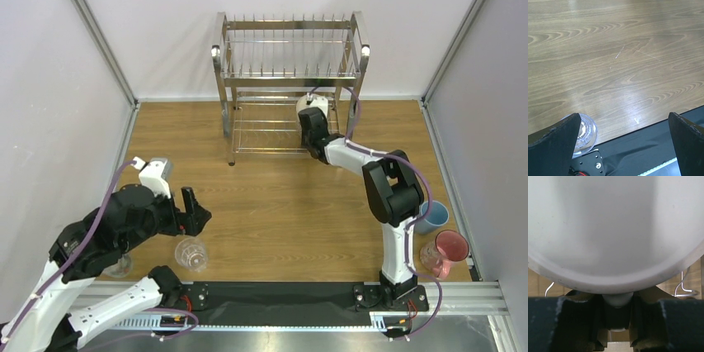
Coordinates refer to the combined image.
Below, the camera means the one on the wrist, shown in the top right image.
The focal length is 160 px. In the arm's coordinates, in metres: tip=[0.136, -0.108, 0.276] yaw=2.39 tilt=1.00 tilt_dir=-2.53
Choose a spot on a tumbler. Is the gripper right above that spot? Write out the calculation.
Tumbler: pixel (585, 132)
Where the gripper would land: (592, 112)
Gap right in the image ≈ -0.019 m
Gap up in the image ≈ -0.050 m
Image right, in the arm's axes = (cos(yaw), sin(yaw)) = (cos(2.39), sin(2.39)) = (-0.731, 0.683)
Image up, in the arm's axes = (-sin(yaw), cos(yaw)) = (-0.683, -0.731)
Move = gap right × image right + gap up × image up = -0.019 × (-0.731, 0.683) + (-0.050) × (-0.683, -0.731) = (0.048, 0.024) m
New position = tip + move = (0.136, -0.108) + (0.048, 0.024) = (0.184, -0.084) m
Length of the move = √(0.048² + 0.024²) = 0.054 m
Lined up (within 0.02 m)? 0.054 ≥ 0.02, so no
